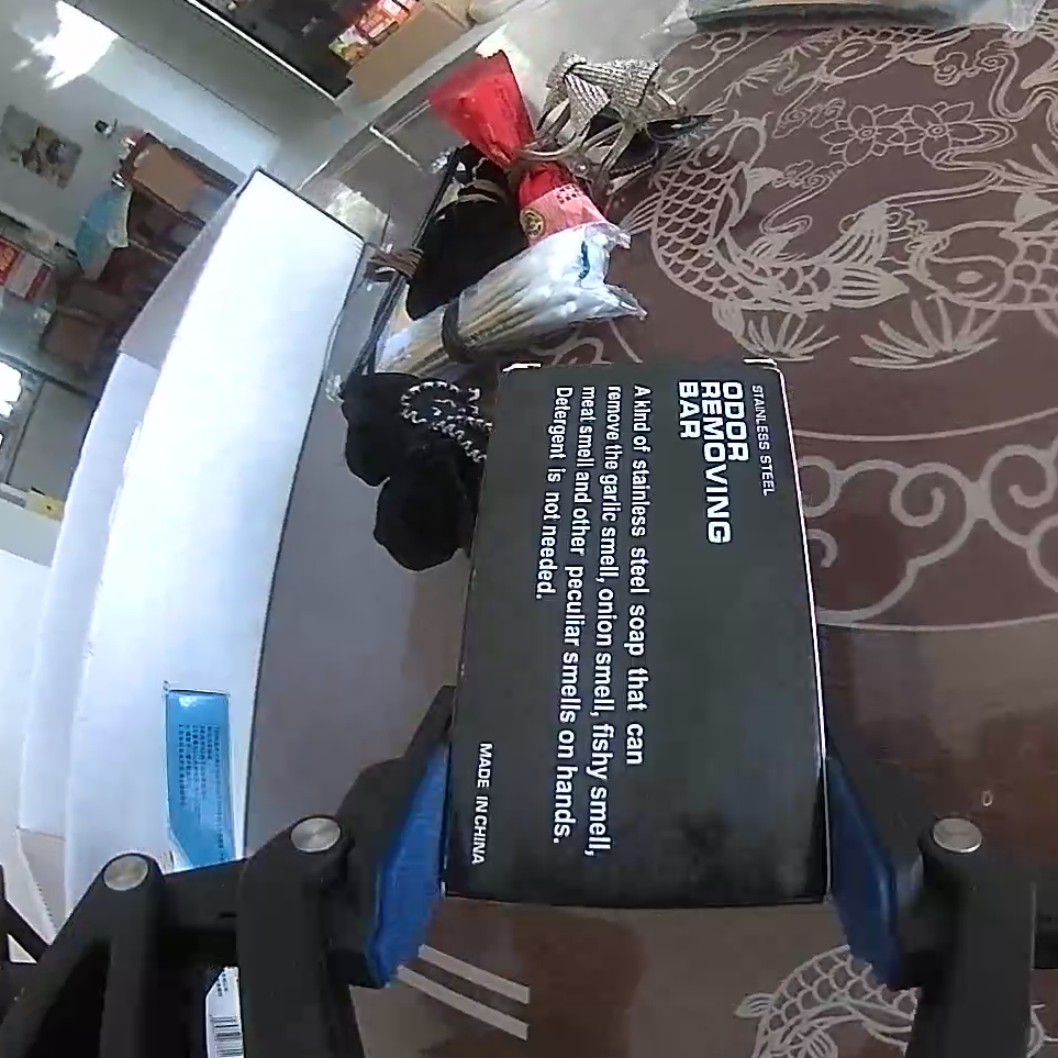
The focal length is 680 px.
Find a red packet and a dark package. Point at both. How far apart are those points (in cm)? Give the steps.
Red packet: at (481, 99), depth: about 26.1 cm
Dark package: at (633, 738), depth: about 10.5 cm
Difference in the image plane: about 24.1 cm
Depth difference = 26.1 - 10.5 = 15.6 cm
Straight-line distance = sqrt(difference in the image plane^2 + depth difference^2) = sqrt(24.1^2 + 15.6^2) = 28.7 cm
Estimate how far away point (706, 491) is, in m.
0.123
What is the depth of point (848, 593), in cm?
16.5
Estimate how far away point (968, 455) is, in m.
0.156
